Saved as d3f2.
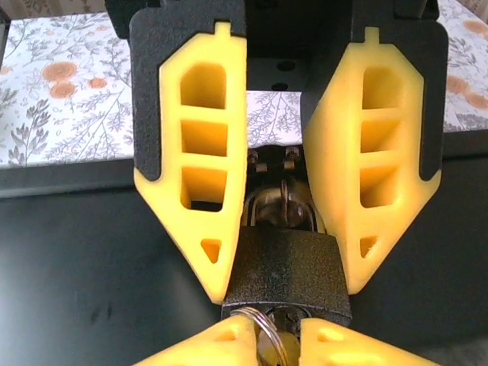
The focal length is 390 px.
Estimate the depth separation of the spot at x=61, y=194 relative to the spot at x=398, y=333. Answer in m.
0.032 m

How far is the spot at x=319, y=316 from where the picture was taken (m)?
0.091 m

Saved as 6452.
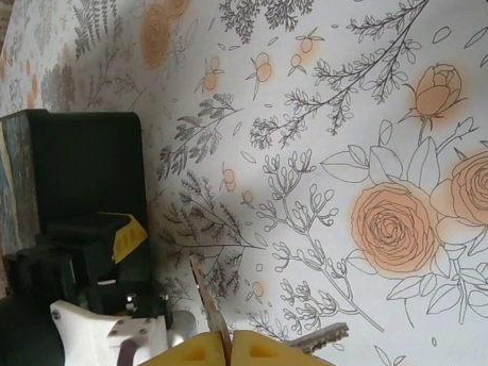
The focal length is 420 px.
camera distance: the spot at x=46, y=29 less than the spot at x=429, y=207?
nope

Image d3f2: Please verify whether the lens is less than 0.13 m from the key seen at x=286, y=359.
yep

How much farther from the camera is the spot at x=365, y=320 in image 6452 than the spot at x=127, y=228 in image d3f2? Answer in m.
0.056 m

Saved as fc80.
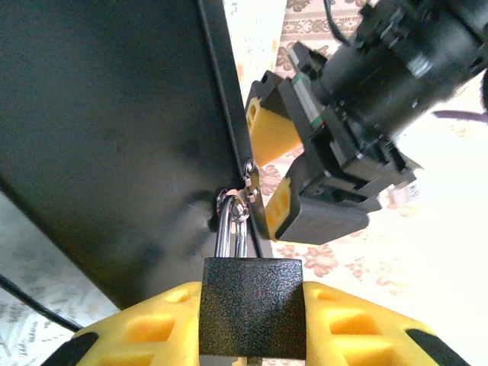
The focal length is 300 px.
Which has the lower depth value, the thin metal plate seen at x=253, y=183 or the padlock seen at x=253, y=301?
the padlock

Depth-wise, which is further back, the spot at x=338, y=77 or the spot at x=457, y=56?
the spot at x=338, y=77

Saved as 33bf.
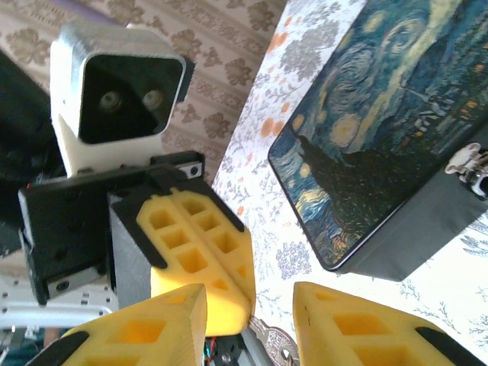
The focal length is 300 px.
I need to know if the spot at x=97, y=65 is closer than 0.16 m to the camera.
yep

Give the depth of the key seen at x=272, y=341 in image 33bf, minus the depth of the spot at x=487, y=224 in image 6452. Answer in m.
0.234 m

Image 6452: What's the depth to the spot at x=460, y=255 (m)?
0.156 m

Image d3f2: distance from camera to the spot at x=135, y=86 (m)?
0.088 m

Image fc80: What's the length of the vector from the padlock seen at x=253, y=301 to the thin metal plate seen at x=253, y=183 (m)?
0.068 m

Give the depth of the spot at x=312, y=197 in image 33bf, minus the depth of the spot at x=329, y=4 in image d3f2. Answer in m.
0.160 m

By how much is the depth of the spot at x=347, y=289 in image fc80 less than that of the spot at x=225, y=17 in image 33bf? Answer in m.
0.126 m

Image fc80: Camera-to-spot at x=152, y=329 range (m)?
0.072 m

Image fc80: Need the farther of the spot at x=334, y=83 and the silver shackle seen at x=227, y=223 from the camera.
the spot at x=334, y=83

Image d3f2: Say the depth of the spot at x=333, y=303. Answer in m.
0.091 m

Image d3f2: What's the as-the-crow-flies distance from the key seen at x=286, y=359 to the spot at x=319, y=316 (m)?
0.013 m

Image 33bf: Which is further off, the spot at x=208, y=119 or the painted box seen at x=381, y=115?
the spot at x=208, y=119

